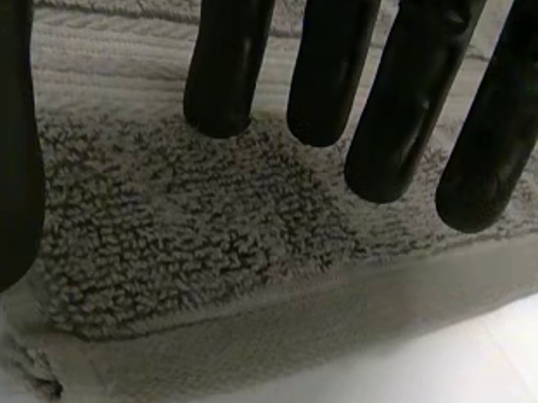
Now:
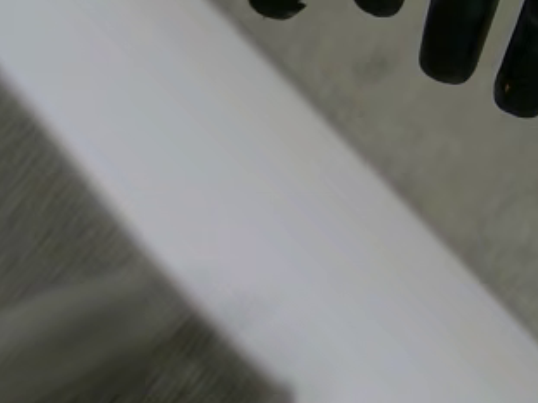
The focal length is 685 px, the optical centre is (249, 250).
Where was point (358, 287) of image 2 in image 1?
out of view
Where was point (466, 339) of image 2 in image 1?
out of view
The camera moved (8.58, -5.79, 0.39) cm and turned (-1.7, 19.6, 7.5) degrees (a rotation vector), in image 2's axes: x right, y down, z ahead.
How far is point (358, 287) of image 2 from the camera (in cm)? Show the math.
In image 1: out of view, so can't triangulate
Depth: about 45.0 cm
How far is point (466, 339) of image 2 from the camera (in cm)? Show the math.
In image 1: out of view, so can't triangulate
Depth: about 51.6 cm
